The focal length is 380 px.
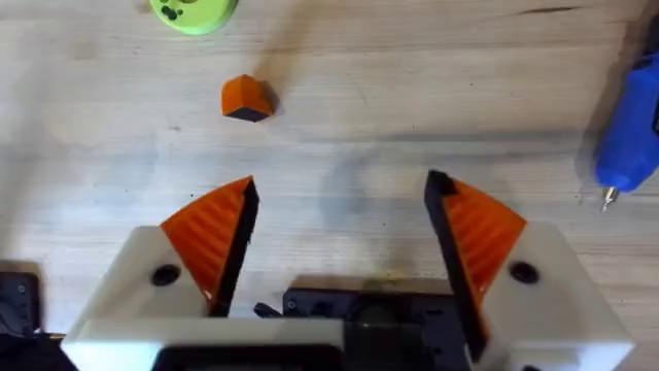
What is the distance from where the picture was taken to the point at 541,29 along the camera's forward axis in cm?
35.5

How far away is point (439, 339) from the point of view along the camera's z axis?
1.233ft

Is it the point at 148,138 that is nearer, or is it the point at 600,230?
the point at 600,230

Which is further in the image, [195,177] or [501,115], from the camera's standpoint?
[195,177]

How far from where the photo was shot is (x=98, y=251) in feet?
1.41

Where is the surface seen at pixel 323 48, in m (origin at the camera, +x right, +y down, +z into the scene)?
(-0.010, -0.133, 0.381)

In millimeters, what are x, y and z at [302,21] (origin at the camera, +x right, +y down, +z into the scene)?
(-32, -161, 381)

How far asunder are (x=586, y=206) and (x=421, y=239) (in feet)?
0.52

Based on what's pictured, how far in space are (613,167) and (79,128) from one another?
1.757 ft

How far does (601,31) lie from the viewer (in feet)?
1.14

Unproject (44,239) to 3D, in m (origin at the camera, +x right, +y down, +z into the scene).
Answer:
(-0.337, 0.069, 0.438)

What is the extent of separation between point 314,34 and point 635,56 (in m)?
0.30

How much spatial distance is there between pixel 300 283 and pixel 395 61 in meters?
0.25

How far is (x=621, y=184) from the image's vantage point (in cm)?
32.5

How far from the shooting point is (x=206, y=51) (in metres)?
0.40

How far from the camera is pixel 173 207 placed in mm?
415

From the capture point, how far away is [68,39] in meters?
0.41

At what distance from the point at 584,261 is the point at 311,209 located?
274mm

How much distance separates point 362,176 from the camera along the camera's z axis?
1.268ft

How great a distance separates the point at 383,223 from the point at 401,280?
0.207 feet
